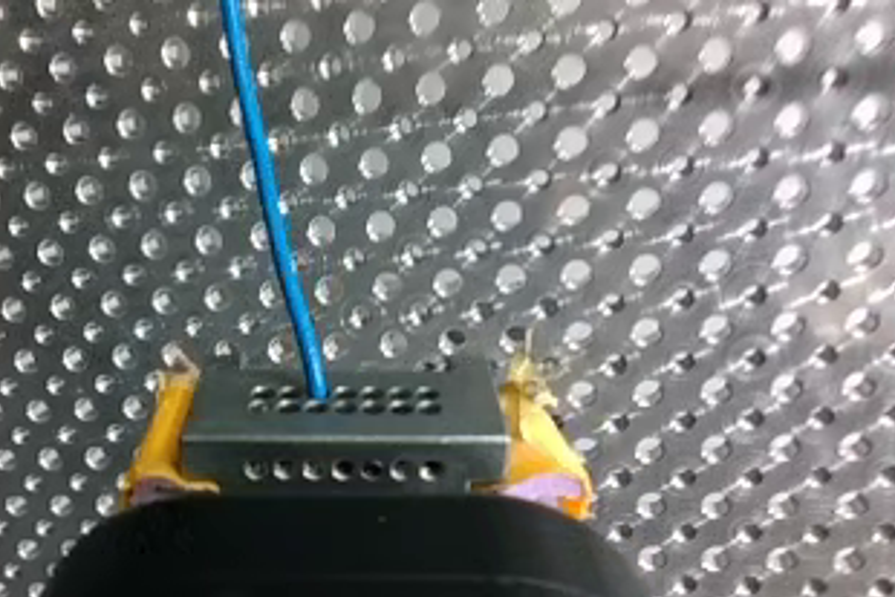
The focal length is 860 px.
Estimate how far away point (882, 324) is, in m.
0.25
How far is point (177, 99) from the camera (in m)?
0.28
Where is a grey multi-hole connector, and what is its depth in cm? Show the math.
Position in the image: (405, 434)
Edges: (186, 428), (503, 428)
Apparent size = 503 - 186 = 317 px
Physical size ~ 4.5 cm
Distance = focal length * physical size / apparent size = 860 * 4.5 / 317 = 12.2 cm
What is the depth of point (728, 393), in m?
0.27
